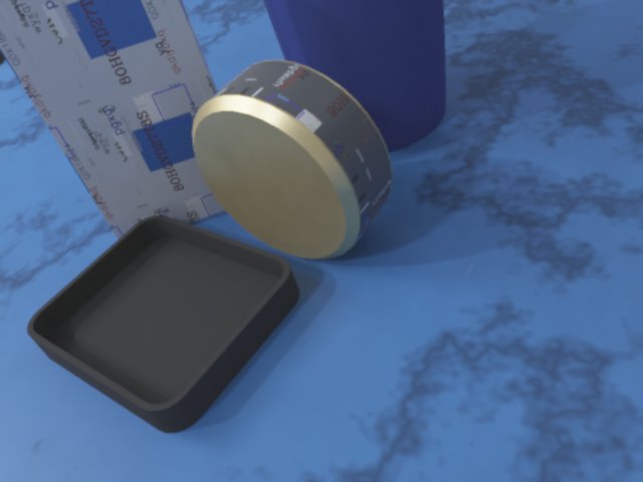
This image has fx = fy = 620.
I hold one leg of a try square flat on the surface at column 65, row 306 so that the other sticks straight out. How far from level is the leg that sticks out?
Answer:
0°
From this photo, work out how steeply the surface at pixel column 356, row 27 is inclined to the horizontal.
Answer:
87°
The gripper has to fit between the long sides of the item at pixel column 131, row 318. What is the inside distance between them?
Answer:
7.8cm
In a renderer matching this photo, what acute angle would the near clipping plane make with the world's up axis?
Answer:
41°
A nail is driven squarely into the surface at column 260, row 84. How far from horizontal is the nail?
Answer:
86°
